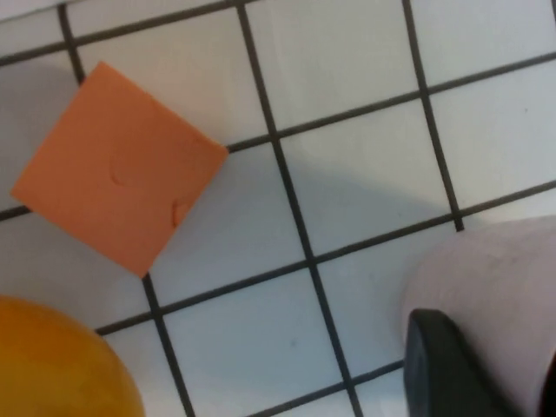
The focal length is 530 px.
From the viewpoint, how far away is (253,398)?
197 mm

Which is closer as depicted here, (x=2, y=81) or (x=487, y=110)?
(x=2, y=81)

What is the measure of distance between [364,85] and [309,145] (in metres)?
0.03

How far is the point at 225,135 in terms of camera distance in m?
0.20

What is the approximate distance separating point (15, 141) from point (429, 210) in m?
0.15

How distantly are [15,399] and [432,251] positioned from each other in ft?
0.47

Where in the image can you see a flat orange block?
(117,168)

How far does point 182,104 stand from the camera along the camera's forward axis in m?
0.19

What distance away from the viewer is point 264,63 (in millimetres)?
199

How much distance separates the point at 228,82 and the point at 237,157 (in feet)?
0.09

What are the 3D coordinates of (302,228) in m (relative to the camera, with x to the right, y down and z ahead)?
(0.009, 0.006, 0.201)

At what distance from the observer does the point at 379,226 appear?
0.20m

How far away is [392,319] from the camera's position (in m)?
0.20

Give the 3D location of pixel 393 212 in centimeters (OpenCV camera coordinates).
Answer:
(4.4, -0.1, 20.5)

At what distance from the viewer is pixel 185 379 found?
19.4 centimetres

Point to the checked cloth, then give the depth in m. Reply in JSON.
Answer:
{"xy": [365, 78], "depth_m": 0.204}

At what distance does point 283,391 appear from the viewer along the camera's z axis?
0.653ft
